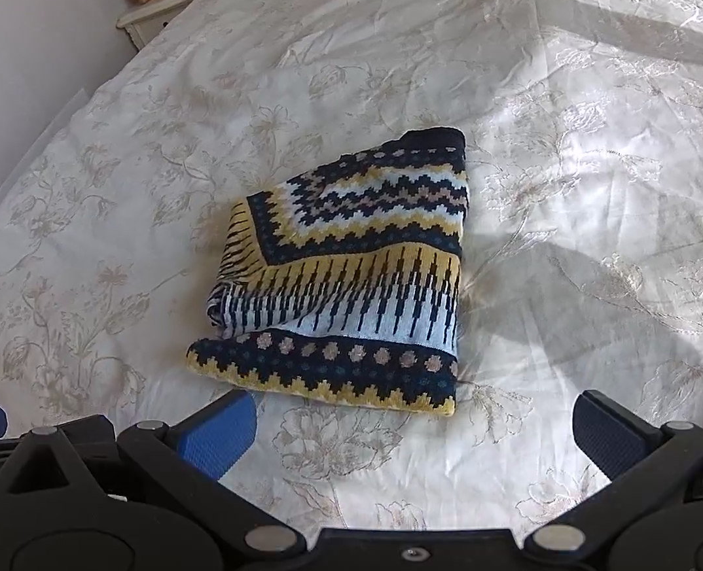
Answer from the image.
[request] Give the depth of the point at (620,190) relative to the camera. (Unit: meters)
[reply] 0.347 meters.
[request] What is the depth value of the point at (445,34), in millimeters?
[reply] 573 millimeters.
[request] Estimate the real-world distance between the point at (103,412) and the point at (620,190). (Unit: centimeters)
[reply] 47.9 centimeters.
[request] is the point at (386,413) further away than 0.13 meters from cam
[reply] Yes.
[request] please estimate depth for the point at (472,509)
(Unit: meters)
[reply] 0.257 meters.
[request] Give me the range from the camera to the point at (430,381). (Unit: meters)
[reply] 0.287 meters.
